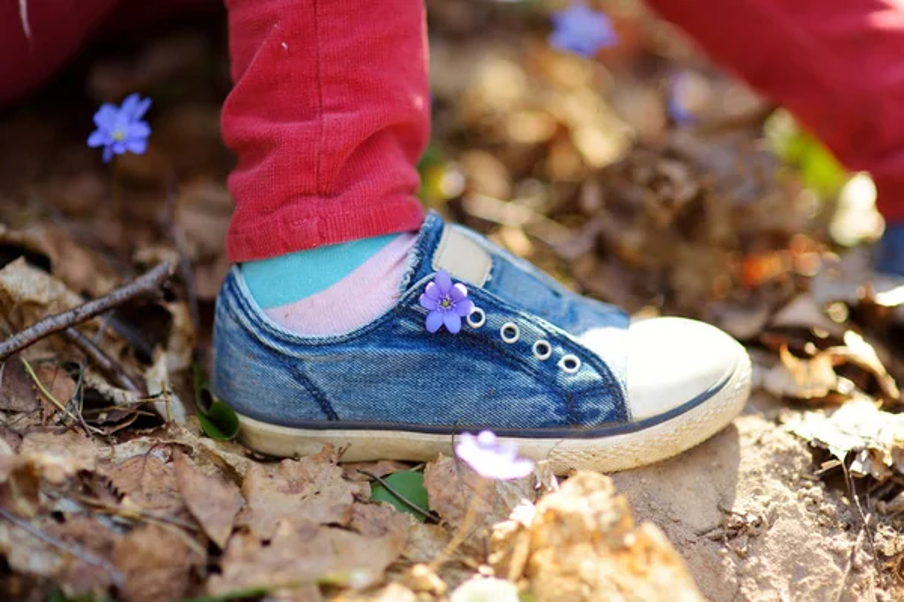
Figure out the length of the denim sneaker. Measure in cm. 19.4 cm.
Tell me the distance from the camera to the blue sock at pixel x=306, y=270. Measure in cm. 45.2 cm.
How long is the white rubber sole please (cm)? 18.3 cm.
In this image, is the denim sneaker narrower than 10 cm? Yes.
